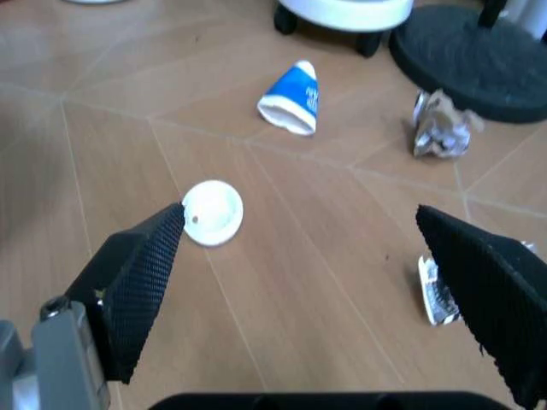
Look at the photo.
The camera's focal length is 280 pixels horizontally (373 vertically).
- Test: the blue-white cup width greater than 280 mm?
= nope
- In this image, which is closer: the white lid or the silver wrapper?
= silver wrapper
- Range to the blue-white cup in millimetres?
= 542
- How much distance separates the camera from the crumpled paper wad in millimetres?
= 490
